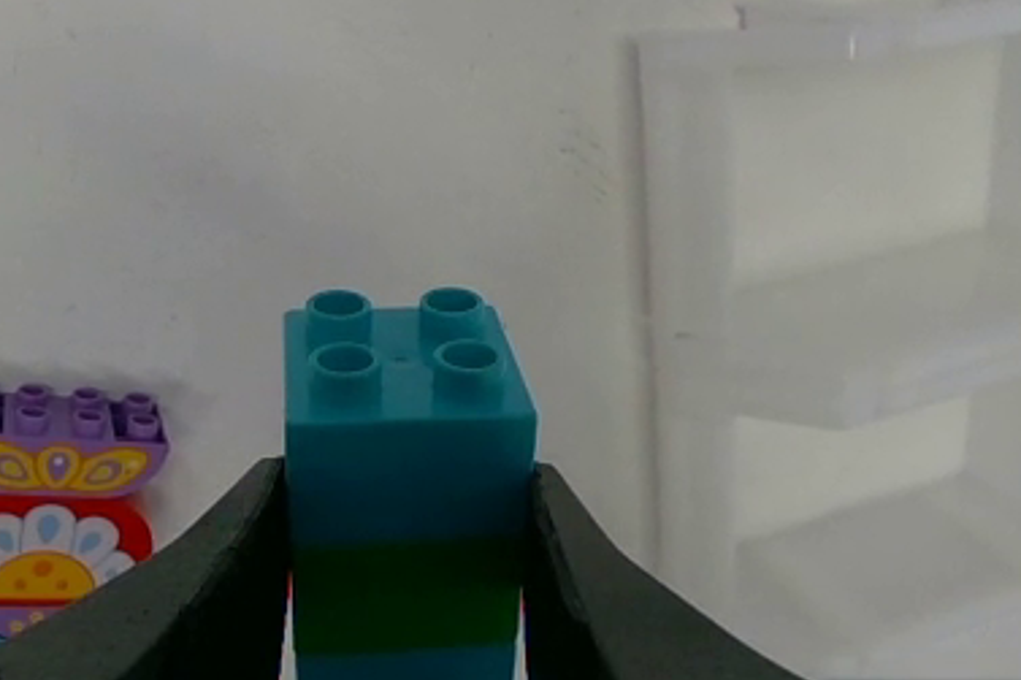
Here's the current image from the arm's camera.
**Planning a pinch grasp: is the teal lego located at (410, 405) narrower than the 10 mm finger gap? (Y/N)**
N

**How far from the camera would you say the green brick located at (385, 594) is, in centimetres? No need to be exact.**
14 cm

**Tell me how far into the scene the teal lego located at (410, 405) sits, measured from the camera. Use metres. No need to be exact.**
0.13 m

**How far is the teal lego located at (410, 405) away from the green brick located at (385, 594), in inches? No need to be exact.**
1 in

